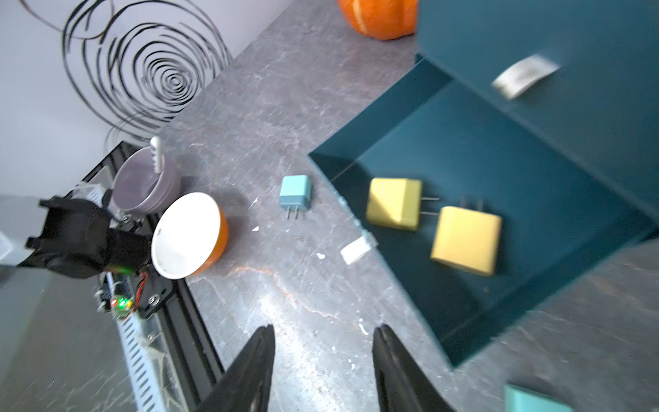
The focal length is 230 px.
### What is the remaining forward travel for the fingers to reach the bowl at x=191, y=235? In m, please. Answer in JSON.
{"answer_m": 0.248}

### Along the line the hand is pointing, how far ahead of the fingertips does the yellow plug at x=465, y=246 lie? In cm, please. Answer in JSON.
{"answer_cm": 8.5}

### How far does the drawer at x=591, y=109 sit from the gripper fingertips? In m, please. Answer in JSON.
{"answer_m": 0.161}

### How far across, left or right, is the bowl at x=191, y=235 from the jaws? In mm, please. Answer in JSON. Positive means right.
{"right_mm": -215}

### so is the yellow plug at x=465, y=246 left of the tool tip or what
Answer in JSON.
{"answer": false}

